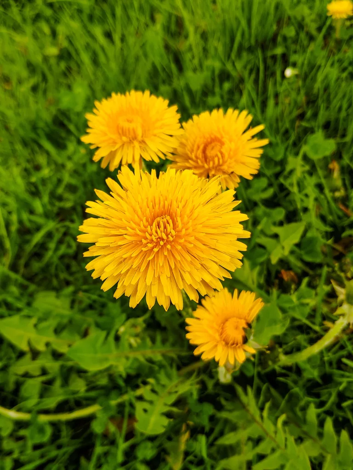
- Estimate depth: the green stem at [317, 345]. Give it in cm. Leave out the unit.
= 18.1
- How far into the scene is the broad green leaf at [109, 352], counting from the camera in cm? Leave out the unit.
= 19.5
